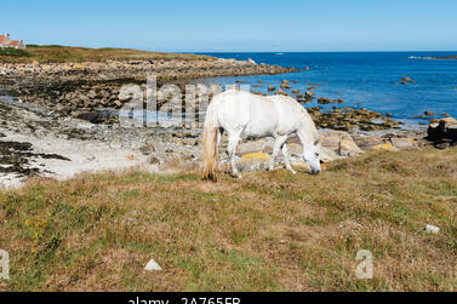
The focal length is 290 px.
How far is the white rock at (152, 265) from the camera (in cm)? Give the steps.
Edge pixels: (143, 268), (161, 268)
Physical size ≈ 32.6 cm
Size in pixels = 161 - 143 = 18 px
Depth = focal length × physical size / size in pixels = 290 × 32.6 / 18 = 525.2 cm
